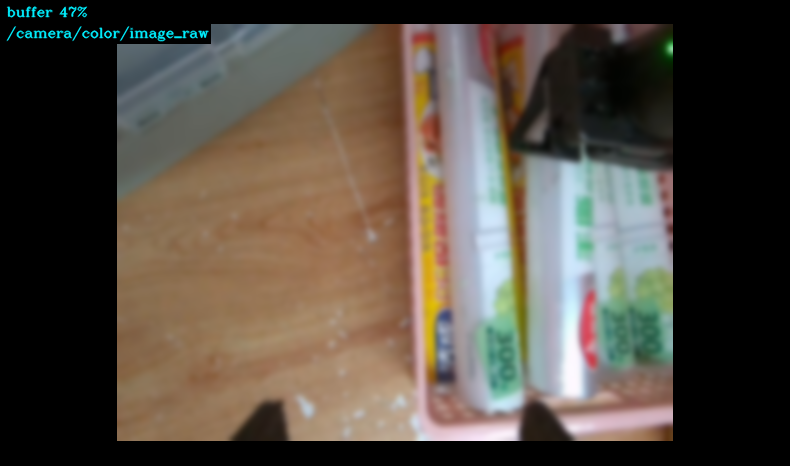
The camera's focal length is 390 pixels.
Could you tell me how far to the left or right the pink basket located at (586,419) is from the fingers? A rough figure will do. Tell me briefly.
13cm to the right, roughly.
